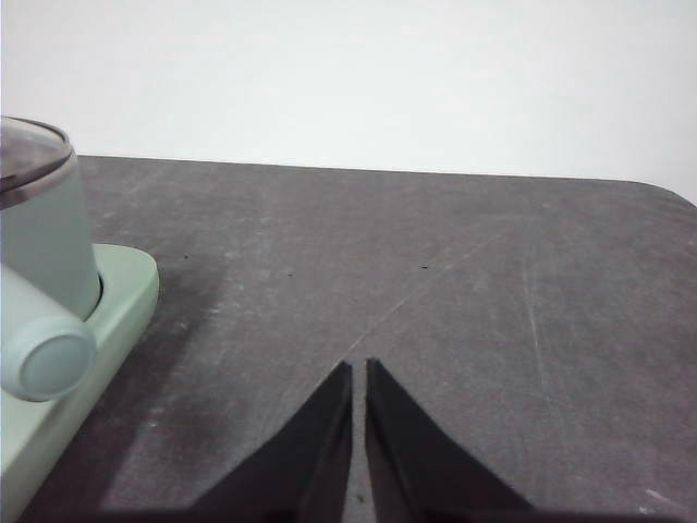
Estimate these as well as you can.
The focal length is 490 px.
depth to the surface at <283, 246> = 19 inches
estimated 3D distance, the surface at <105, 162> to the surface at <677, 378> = 28 inches
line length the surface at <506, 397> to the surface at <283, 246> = 10 inches
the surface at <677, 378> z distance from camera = 13 inches
